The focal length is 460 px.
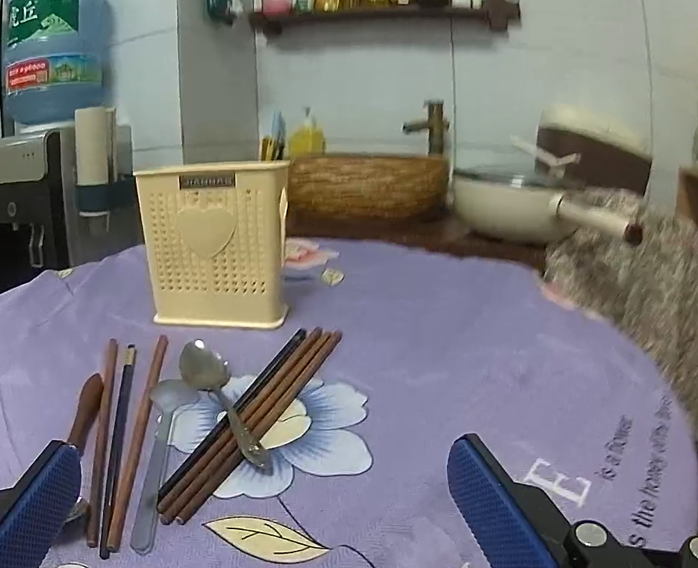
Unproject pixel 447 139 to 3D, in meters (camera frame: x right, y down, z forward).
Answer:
(0.285, -0.400, 1.222)

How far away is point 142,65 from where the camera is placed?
3.120 feet

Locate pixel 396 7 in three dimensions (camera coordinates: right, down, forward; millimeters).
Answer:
(157, -728, 1059)

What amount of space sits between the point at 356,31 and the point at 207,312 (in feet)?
3.568

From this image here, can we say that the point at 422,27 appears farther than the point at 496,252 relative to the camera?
Yes

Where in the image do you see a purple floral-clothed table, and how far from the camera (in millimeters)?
[453, 374], 340 millimeters

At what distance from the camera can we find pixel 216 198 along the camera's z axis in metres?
0.392

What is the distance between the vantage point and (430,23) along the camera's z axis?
1.134 meters

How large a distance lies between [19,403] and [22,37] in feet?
3.073

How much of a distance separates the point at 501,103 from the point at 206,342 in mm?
1091

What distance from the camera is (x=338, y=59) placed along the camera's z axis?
1.227m

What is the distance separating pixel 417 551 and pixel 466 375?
17.8 cm

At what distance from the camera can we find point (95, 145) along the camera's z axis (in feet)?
2.639

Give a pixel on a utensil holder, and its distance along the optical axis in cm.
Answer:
(218, 255), 41.0 cm

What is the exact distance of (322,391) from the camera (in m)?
0.322

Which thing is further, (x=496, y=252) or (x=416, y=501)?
(x=496, y=252)

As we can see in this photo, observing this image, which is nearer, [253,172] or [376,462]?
[376,462]

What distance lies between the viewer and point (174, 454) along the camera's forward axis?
0.242 m

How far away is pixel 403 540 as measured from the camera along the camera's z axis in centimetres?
18.6
